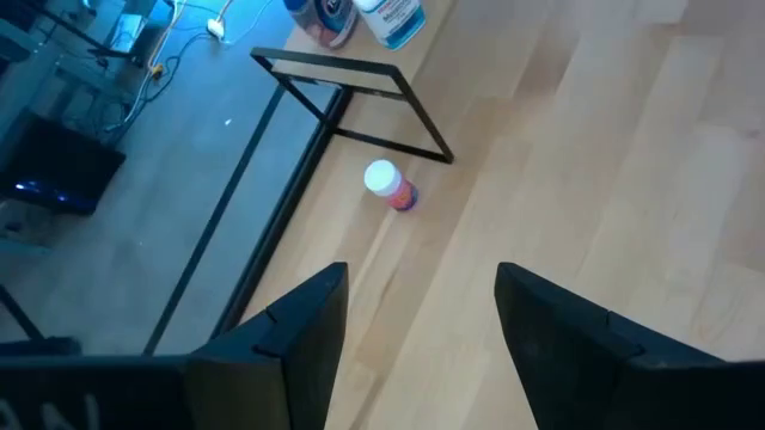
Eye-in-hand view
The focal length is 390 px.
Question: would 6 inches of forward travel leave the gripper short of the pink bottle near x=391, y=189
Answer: Yes.

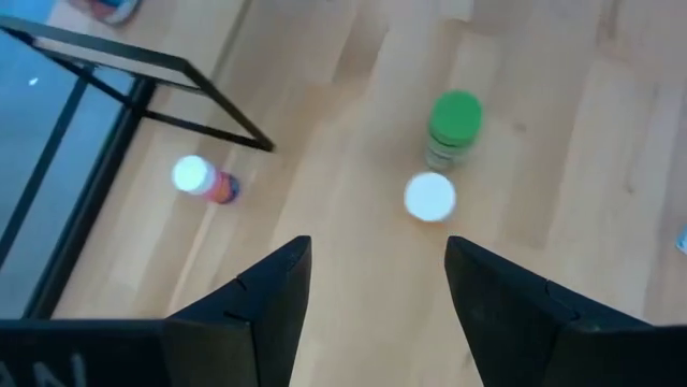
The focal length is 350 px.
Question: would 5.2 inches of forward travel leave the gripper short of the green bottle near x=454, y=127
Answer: Yes.

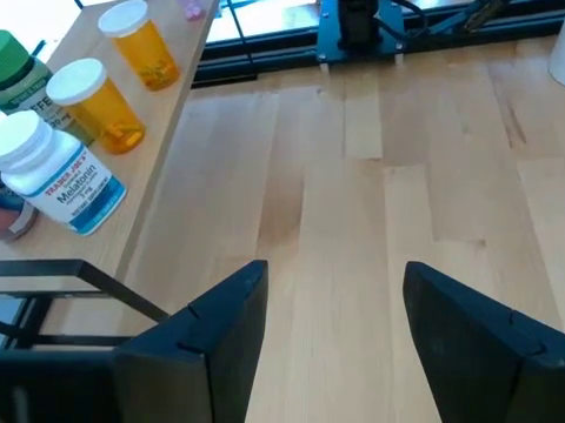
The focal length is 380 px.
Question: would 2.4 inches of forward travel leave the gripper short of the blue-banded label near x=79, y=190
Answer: Yes.

